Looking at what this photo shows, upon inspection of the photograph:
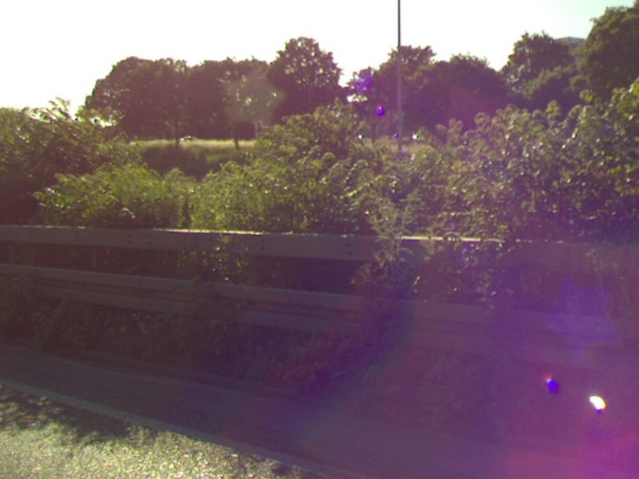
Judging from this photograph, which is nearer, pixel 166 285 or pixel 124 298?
pixel 166 285

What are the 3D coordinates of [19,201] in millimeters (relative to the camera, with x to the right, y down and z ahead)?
(-3911, -514, 12290)

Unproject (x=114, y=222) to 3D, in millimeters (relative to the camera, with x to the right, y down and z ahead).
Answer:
(-1975, -178, 9016)

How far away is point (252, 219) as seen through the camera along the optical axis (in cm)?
845

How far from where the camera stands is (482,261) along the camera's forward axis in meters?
5.90

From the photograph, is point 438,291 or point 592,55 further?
point 592,55

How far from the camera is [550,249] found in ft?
18.1

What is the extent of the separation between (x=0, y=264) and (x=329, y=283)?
15.9 feet

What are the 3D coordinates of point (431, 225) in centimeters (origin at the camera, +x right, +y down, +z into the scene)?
(95, -12, 740)

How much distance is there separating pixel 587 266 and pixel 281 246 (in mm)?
2777

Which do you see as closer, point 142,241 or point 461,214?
point 461,214

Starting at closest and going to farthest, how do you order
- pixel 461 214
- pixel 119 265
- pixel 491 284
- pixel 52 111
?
pixel 491 284, pixel 461 214, pixel 119 265, pixel 52 111

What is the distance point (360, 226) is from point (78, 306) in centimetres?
373

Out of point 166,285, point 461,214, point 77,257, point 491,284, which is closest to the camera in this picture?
point 491,284

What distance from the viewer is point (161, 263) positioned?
28.8 ft

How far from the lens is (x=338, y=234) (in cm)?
683

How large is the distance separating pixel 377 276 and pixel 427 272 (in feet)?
1.71

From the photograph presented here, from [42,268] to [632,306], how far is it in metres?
6.47

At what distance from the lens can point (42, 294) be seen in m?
9.80

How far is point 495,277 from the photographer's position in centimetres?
657

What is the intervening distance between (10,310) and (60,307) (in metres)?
0.96

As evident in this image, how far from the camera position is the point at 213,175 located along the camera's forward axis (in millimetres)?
8755

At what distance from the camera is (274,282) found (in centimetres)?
764
